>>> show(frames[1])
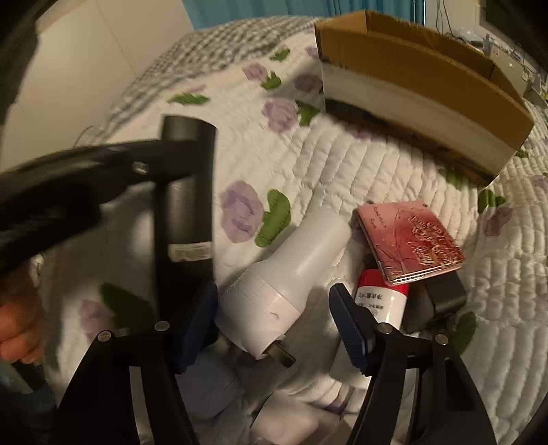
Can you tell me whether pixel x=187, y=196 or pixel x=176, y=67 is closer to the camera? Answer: Pixel x=187, y=196.
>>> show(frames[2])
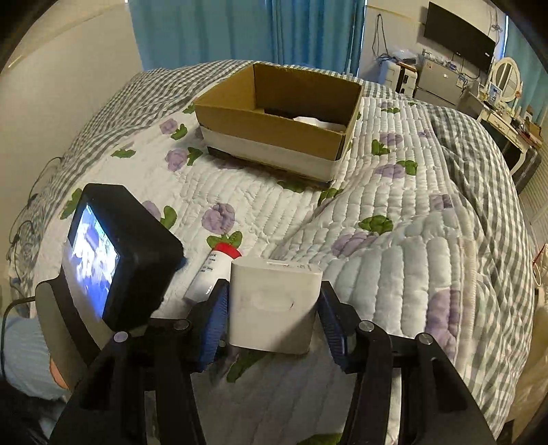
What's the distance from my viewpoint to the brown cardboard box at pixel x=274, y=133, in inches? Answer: About 9.7 inches.
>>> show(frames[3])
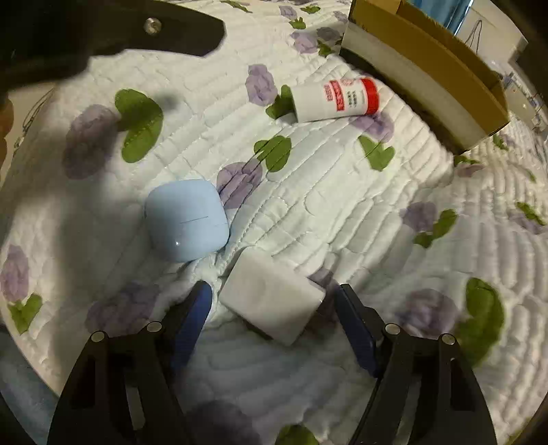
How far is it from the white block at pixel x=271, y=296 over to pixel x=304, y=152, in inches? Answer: About 3.8 inches.
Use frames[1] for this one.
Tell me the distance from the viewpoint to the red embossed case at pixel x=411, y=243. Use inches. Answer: About 4.5 inches.
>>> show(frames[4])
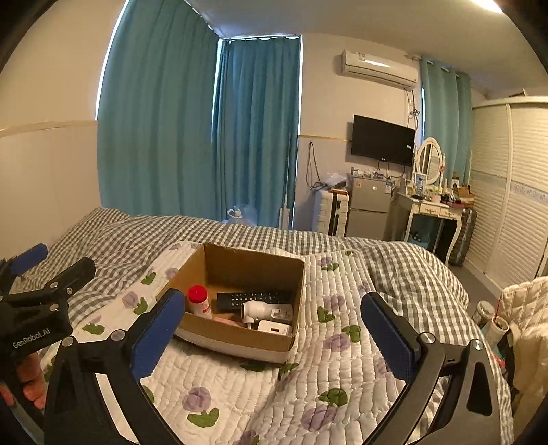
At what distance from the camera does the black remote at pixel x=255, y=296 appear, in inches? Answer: About 16.7 inches.
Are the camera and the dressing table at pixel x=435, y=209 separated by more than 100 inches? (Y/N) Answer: N.
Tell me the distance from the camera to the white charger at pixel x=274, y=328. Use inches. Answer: About 11.1 inches.
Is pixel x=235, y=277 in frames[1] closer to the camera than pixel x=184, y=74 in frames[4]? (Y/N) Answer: Y.
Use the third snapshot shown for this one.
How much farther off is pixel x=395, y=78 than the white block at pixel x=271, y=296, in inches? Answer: About 2.4 inches.
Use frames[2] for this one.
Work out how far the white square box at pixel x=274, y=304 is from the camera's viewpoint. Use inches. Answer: About 4.0 inches.
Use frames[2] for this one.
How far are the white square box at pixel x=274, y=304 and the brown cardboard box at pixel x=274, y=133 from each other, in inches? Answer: About 8.5 inches.
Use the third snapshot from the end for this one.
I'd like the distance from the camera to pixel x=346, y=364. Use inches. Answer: About 2.4 inches.
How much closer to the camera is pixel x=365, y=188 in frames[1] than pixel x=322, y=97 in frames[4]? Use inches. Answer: 67.7 inches.
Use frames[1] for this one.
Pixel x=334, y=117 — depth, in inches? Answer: About 7.6 inches.
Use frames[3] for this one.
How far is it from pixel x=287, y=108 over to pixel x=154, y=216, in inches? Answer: About 5.7 inches.
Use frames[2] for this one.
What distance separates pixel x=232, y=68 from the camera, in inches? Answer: About 19.0 inches.
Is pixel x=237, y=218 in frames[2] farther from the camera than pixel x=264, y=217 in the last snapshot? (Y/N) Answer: N.
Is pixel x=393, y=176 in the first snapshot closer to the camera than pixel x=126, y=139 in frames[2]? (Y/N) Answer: Y.
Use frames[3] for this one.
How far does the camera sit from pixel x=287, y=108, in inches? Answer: About 6.7 inches.
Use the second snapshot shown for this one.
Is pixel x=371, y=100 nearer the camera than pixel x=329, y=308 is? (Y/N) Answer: N.
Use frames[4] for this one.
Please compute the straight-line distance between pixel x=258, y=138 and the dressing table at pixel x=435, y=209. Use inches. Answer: About 77.9 inches.
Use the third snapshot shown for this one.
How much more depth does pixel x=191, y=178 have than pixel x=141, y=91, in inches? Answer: About 1.7 inches.
